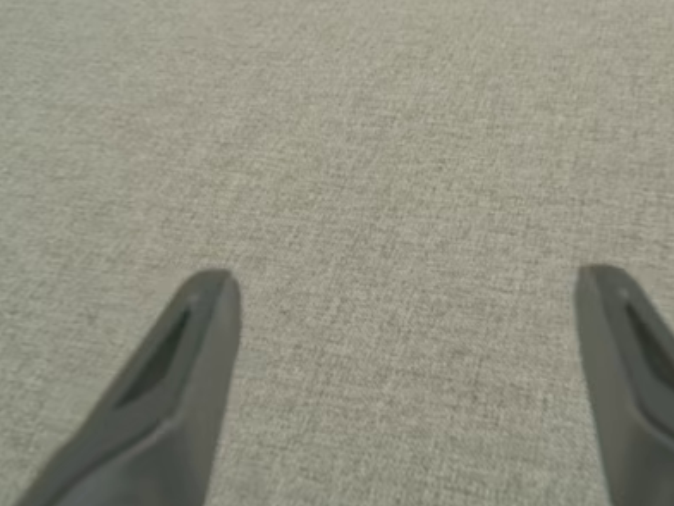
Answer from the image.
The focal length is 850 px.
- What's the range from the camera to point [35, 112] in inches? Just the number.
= 11.4
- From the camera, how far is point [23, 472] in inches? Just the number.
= 7.4
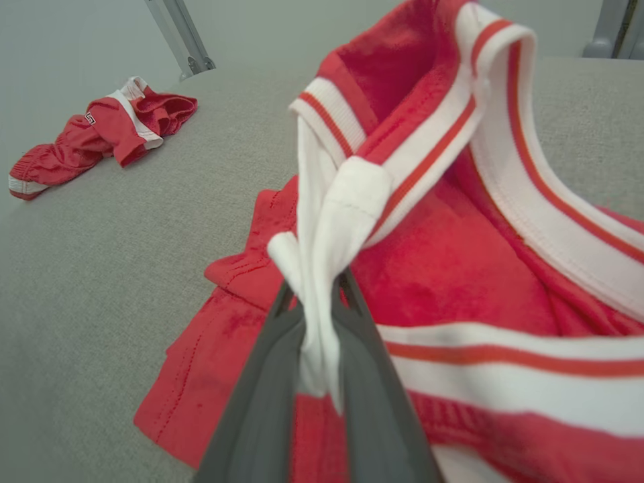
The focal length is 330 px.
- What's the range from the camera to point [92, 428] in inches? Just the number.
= 7.5
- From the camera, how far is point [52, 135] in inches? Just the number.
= 27.4
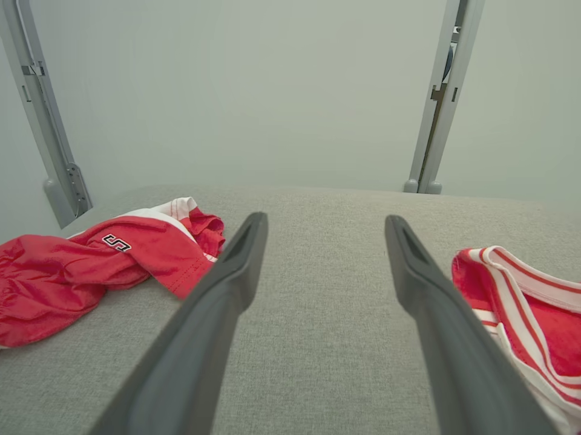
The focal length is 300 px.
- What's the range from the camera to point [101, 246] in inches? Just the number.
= 10.6
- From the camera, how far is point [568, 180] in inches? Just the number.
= 30.9
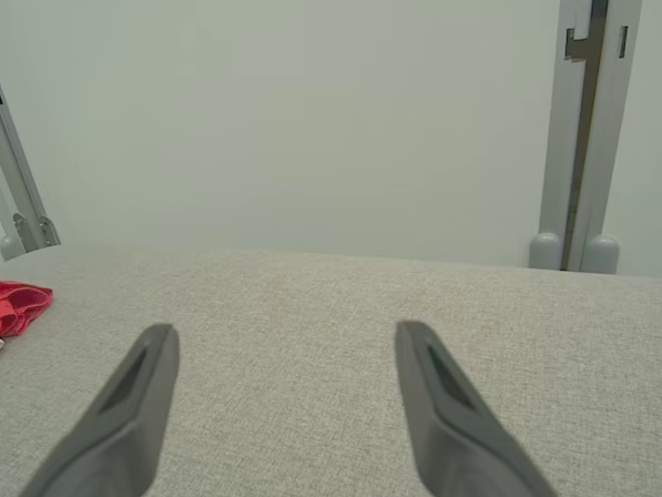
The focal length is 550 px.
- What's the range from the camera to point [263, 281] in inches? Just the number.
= 18.7
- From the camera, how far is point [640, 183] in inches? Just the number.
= 29.4
